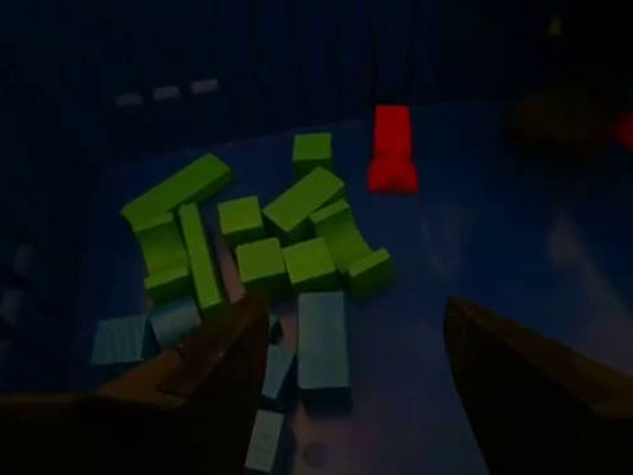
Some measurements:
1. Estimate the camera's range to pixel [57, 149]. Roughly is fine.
Maybe 32 centimetres.
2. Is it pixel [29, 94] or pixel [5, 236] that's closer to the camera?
Going with pixel [5, 236].
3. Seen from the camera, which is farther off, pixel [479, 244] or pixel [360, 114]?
The more distant is pixel [360, 114].
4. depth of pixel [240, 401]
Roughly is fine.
8 centimetres, roughly.
